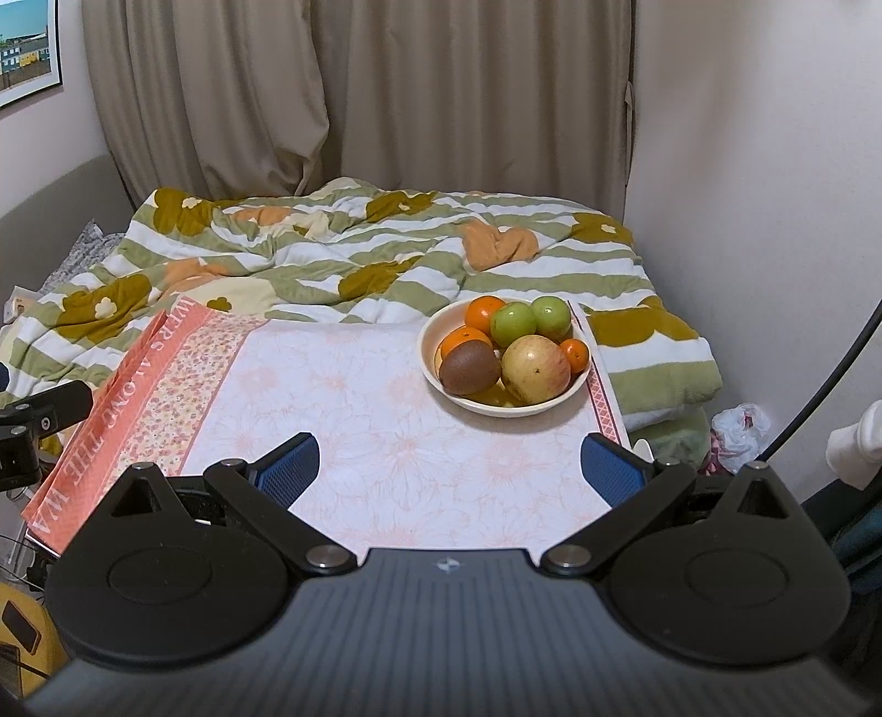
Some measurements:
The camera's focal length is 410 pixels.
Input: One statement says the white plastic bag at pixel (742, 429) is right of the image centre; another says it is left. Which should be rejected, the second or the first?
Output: the second
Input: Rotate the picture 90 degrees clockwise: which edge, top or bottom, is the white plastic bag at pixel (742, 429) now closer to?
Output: bottom
